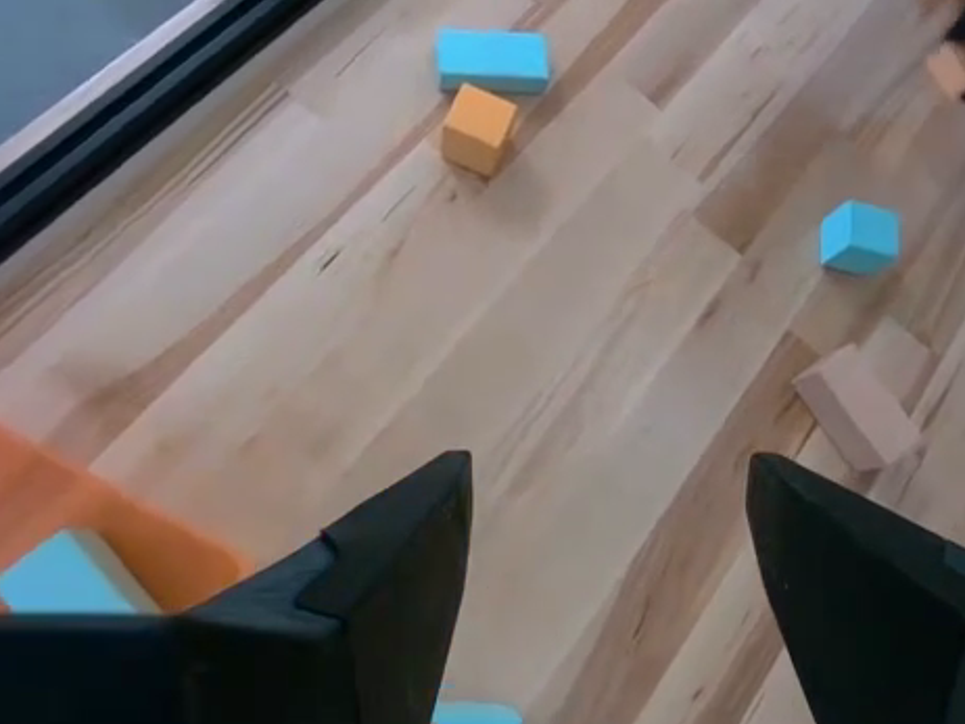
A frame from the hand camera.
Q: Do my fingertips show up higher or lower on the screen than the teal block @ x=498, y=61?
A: In the 2D image, the fingertips appear lower than the teal block @ x=498, y=61.
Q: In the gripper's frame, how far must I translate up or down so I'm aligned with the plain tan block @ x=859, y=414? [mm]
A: For the arm to point straight at the plain tan block @ x=859, y=414, its up/down shift in the gripper's frame is 87 mm down.
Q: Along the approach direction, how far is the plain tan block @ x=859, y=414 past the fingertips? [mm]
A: I'd say 227 mm.
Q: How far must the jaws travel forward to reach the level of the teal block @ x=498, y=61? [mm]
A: The teal block @ x=498, y=61: 313 mm.
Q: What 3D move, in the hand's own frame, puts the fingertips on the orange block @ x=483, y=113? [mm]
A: It's 51 mm to the left, 61 mm up and 274 mm forward.
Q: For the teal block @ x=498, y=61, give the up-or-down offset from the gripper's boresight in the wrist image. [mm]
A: Shift 88 mm up to line up.
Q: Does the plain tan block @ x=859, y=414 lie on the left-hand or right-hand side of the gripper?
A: Pretty sure it's right.
